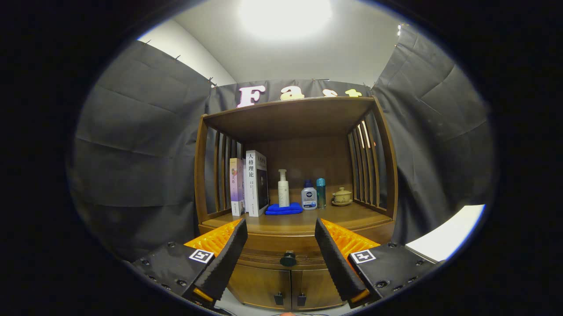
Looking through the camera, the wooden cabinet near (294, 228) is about 34.3 cm away.
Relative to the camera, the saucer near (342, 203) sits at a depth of 52.9 cm.
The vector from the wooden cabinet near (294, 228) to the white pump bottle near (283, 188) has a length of 23.7 cm.
